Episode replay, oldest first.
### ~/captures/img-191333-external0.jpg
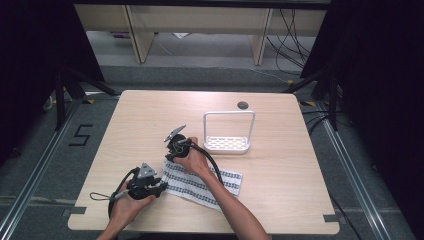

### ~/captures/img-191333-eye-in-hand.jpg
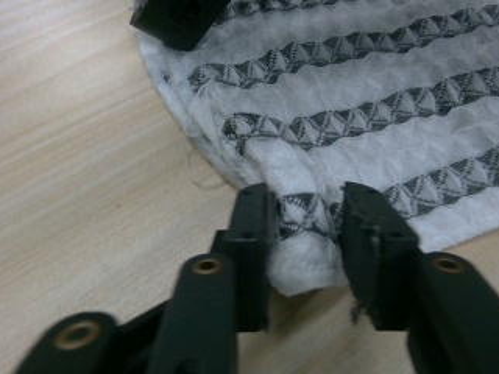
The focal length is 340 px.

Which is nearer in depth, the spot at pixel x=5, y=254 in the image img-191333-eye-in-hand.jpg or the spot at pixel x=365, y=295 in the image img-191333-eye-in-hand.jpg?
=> spot at pixel x=365, y=295 in the image img-191333-eye-in-hand.jpg
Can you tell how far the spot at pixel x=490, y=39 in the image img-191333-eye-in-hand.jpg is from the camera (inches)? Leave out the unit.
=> 5.3
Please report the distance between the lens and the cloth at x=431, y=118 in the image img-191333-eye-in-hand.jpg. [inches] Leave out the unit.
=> 4.5
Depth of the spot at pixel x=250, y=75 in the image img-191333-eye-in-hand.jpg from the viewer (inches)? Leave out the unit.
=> 5.1
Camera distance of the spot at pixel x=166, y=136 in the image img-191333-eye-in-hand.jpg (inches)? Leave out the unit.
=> 5.3
